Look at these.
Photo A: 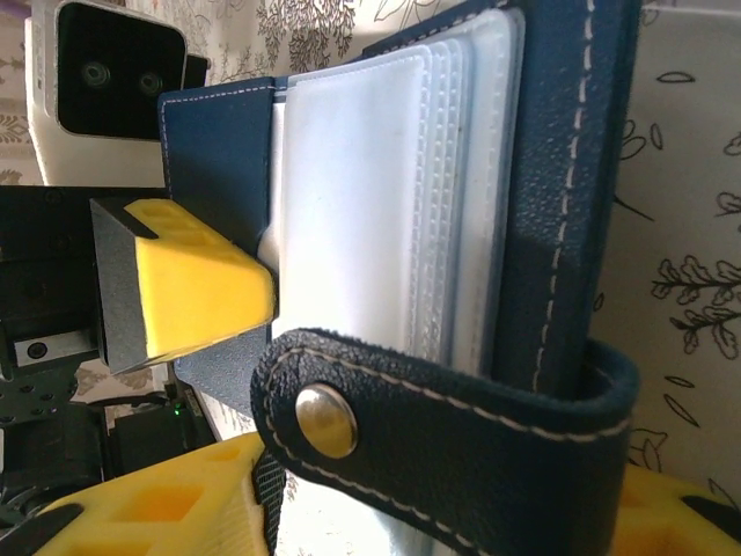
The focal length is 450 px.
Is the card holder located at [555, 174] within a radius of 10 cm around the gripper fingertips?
Yep.
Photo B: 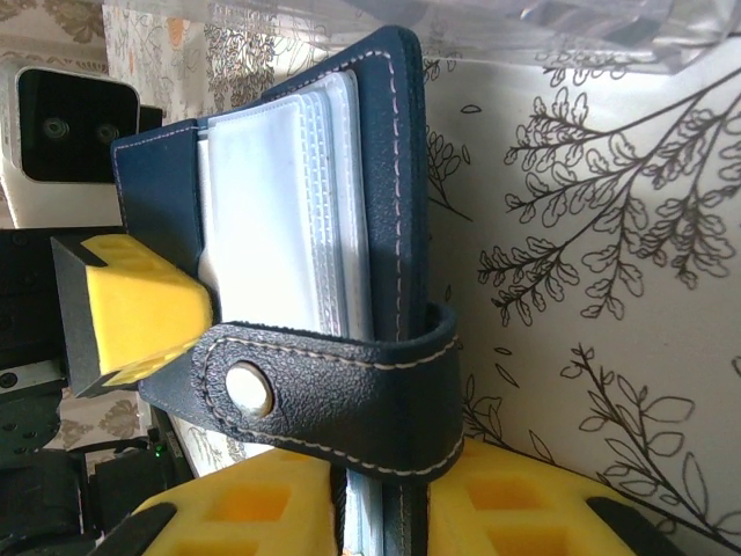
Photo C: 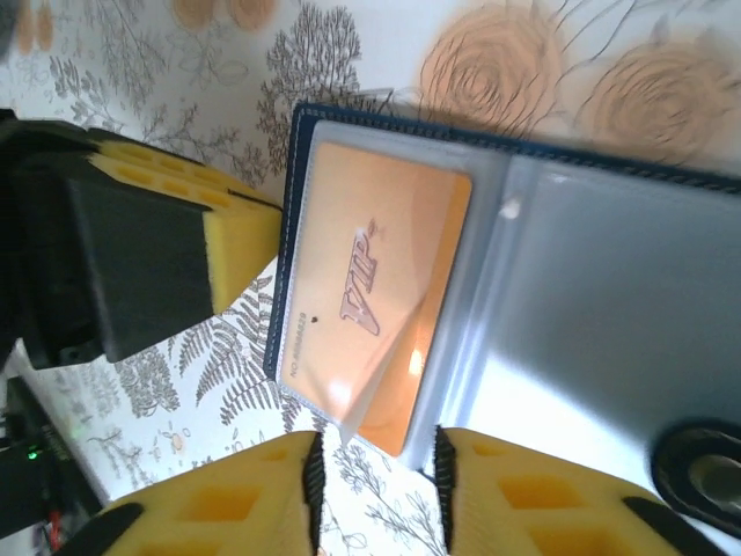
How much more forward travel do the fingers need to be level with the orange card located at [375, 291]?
5.0 cm.
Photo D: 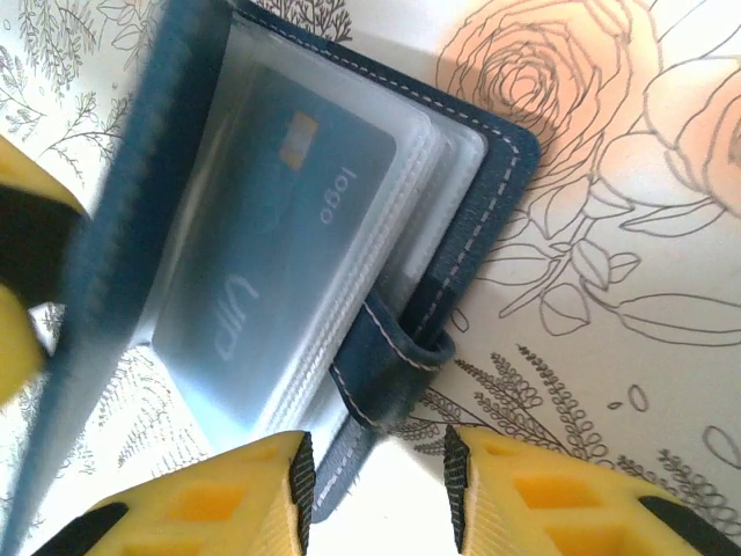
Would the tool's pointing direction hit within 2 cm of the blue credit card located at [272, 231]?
Nope.
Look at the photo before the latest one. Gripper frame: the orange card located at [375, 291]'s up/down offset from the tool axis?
Up: 1.1 cm.
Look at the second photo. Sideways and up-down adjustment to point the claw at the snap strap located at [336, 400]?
Left: 0.6 cm, up: 3.1 cm.
